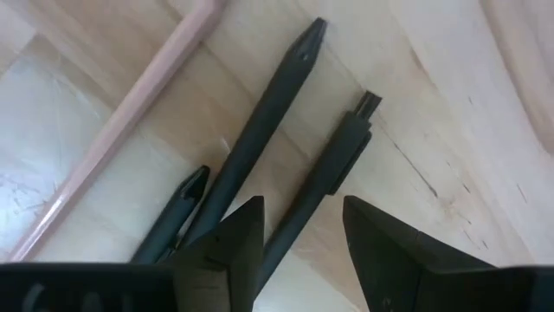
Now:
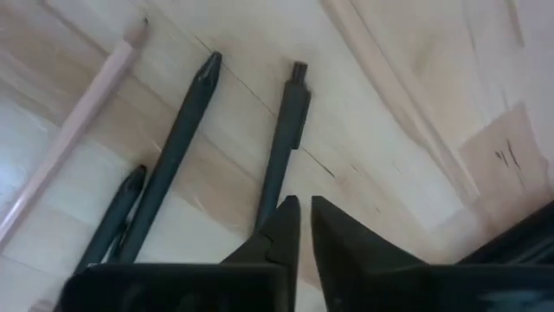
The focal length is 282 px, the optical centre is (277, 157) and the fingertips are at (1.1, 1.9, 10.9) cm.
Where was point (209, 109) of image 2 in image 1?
[301, 97]
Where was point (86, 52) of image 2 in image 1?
[153, 12]
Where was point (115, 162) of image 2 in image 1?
[173, 160]
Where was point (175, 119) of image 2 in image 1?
[253, 110]
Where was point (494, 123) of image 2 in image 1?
out of view
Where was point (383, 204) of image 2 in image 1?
[495, 238]
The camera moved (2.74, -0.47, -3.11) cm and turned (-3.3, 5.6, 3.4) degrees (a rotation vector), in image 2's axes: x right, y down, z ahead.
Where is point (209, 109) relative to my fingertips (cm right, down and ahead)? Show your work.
Same point in image 1: (301, 97)
Lens distortion: small
With the camera's turn undone = (301, 97) rotated by (3.3, -5.6, -3.4) degrees = (269, 79)
Shift in x = 269 - 209 = 60 px
Pixels from centre = 269 - 277 = -8 px
Depth = (focal length * move right - pixels from centre * move ahead) / shift = (282 * 2.74 - (-8) * (-3.11)) / 60 = (772.68 - 24.88) / 60 = 747.8 / 60 = 12.5 cm
Right of the camera = (x - centre x) * depth / focal length = (209 - 277) * 12.5 / 282 = -3.0 cm
Down from the camera = (y - centre y) * depth / focal length = (109 - 157) * 12.5 / 282 = -2.1 cm
Offset = (right, down, depth) - fingertips = (-3.0, -2.1, 12.5) - (1.1, 1.9, 10.9) = (-4.1, -4.0, 1.6) cm
Between the fingers? no
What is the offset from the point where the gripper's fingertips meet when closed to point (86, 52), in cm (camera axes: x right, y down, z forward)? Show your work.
Same point in image 1: (153, 12)
Lens distortion: small
With the camera's turn undone = (153, 12) rotated by (3.3, -5.6, -3.4) degrees = (104, -8)
Shift in y = -8 - 52 = -60 px
Pixels from centre = -8 - 157 = -165 px
Depth = (focal length * move down - pixels from centre * move ahead) / shift = (282 * (-0.47) - (-165) * (-3.11)) / (-60) = (-132.54 - 513.15) / (-60) = -645.69 / (-60) = 10.8 cm
Right of the camera = (x - centre x) * depth / focal length = (86 - 277) * 10.8 / 282 = -7.3 cm
Down from the camera = (y - centre y) * depth / focal length = (52 - 157) * 10.8 / 282 = -4.0 cm
Offset = (right, down, depth) - fingertips = (-7.3, -4.0, 10.8) - (1.1, 1.9, 10.9) = (-8.4, -5.9, -0.1) cm
Between the fingers? no
